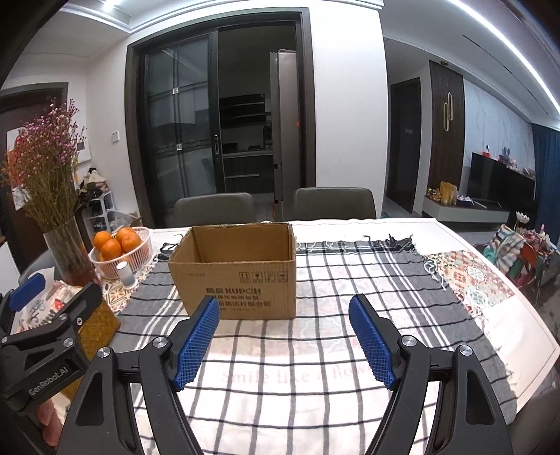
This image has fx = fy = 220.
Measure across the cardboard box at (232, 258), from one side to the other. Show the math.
Real span ≈ 20.3 cm
Edges: (232, 225), (232, 319)
Span in the image = 319 - 225 = 94 px
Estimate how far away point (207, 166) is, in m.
1.614
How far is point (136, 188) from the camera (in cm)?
153.7
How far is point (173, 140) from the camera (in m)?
1.480
